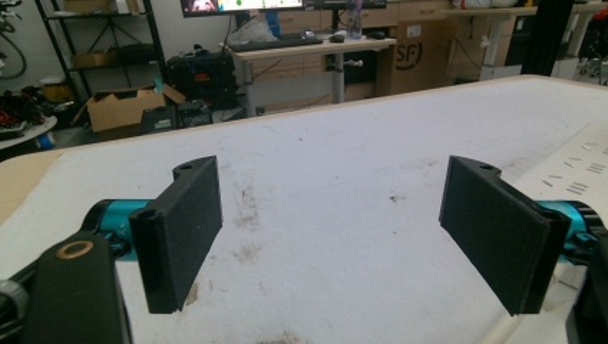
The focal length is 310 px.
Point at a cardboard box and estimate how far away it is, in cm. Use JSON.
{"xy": [412, 63], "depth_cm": 257.6}
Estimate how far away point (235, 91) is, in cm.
270.4
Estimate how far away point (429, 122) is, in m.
0.409
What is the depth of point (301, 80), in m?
1.981
